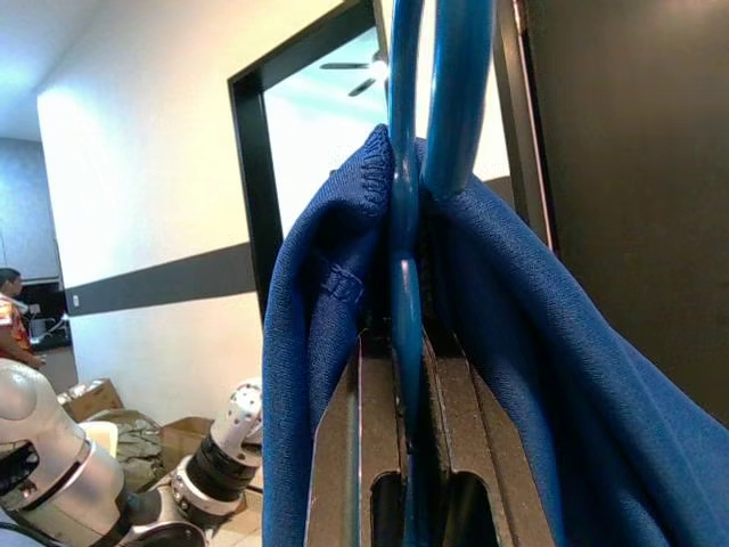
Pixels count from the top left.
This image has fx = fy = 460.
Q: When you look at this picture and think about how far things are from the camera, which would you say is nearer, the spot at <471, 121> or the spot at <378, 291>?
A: the spot at <471, 121>
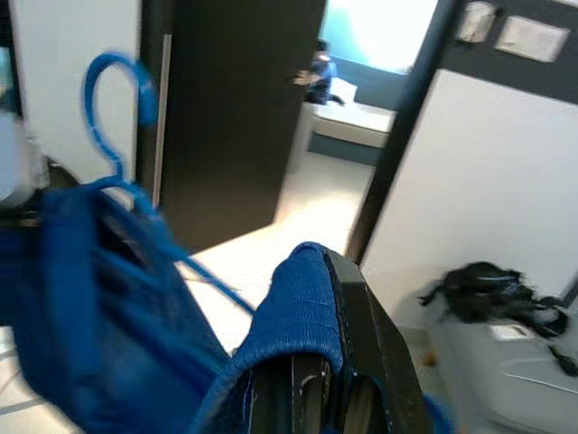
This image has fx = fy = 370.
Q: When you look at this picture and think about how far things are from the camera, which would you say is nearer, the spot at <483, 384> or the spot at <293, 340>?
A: the spot at <293, 340>
